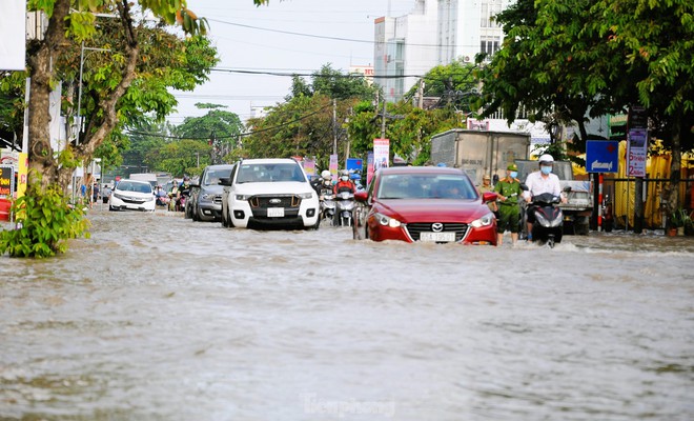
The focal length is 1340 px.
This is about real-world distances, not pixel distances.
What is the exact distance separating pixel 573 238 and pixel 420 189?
10.6 m

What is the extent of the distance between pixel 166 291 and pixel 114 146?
48759mm

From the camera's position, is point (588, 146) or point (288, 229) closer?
point (288, 229)

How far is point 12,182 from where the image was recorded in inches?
1415

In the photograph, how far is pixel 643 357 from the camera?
28.7 feet

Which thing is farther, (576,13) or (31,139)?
(576,13)

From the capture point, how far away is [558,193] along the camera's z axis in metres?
22.1

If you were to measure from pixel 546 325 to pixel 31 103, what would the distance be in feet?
33.0

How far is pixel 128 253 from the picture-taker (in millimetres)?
19125

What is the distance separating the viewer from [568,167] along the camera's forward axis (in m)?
36.2

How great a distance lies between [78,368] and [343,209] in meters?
25.9

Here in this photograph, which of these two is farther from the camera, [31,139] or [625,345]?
[31,139]

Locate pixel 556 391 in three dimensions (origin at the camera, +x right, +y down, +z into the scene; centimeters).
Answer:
(114, 98, 727)

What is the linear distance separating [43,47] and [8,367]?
1104cm

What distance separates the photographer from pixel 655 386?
7.54 meters

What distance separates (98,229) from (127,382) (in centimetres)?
2119

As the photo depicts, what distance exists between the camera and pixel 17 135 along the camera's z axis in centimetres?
5616

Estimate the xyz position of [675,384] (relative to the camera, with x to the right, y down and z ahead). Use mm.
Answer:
(1874, 992, 7625)

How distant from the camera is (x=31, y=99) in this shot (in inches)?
708

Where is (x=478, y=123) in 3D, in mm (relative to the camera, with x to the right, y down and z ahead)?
(7476, -4914, 75750)

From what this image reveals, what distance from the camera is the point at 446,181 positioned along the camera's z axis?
20578mm

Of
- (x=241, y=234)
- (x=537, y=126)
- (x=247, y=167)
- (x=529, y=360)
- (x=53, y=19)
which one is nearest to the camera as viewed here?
(x=529, y=360)

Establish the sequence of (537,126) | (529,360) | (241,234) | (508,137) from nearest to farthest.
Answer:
(529,360) < (241,234) < (508,137) < (537,126)
